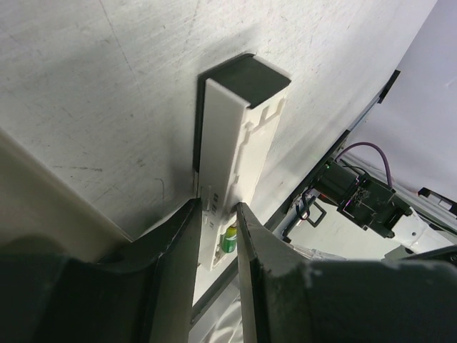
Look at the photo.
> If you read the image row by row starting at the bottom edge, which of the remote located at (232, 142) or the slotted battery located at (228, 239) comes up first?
the slotted battery
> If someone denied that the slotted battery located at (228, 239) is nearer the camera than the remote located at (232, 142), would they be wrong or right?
right
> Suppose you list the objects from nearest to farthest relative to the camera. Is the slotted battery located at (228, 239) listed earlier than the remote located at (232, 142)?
no
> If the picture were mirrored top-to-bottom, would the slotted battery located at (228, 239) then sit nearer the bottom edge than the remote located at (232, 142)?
no
